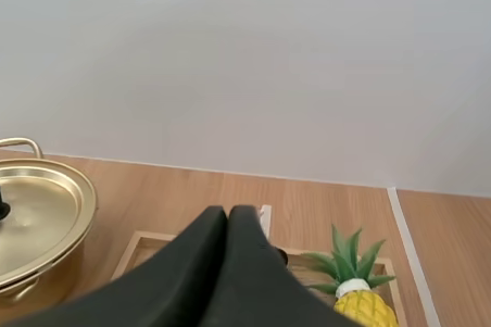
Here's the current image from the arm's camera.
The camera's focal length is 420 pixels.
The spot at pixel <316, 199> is 0.000 metres above the table.
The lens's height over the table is 0.342 metres.
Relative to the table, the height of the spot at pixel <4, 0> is 0.209 metres.
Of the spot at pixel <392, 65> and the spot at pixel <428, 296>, the spot at pixel <428, 296> is lower.
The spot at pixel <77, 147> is 0.016 metres above the table.
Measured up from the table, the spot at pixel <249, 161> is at 0.021 metres.
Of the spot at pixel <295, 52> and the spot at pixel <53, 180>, the spot at pixel <295, 52> is higher.
